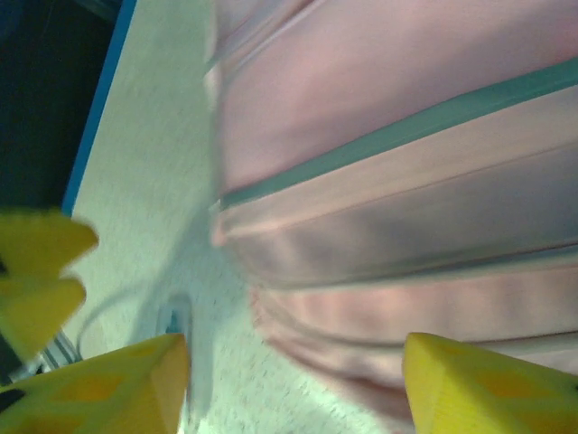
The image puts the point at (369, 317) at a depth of 17.4 centimeters.
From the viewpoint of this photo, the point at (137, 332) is 43.8 centimeters away.
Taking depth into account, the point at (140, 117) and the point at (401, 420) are 49.8 centimeters apart.
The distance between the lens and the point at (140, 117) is 50.9 centimeters.
